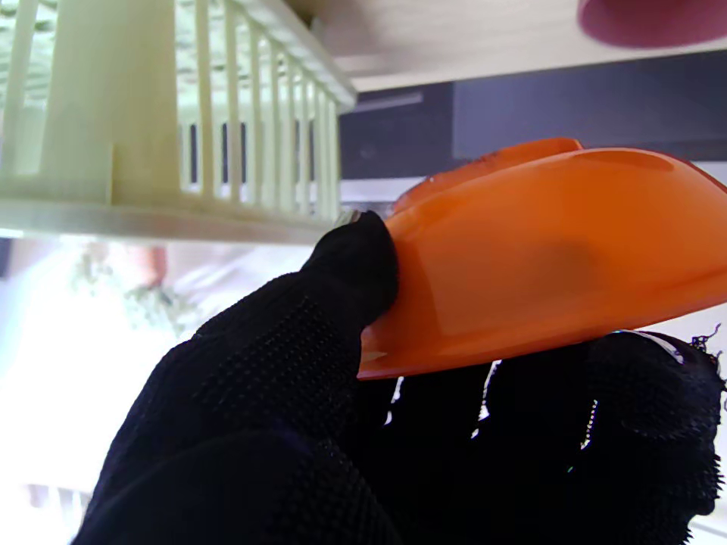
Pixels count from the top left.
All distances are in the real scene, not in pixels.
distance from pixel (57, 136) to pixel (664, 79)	50.3 cm.
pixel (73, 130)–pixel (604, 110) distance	47.5 cm.
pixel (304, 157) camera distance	30.3 cm.
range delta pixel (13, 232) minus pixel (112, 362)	-65.4 cm.
